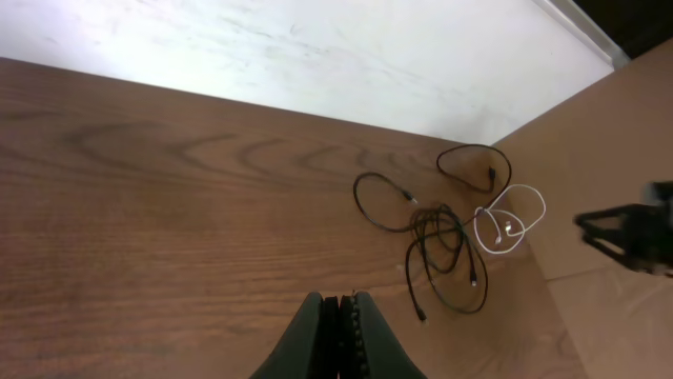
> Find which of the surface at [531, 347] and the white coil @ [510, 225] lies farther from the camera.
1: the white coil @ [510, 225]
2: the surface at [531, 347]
1
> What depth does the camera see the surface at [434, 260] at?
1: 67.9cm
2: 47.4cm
1
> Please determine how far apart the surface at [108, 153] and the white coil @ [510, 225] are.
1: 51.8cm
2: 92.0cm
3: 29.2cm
2
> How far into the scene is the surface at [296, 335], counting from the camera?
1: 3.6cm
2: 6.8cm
2
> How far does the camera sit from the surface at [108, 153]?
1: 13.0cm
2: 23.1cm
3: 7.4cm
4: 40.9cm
4
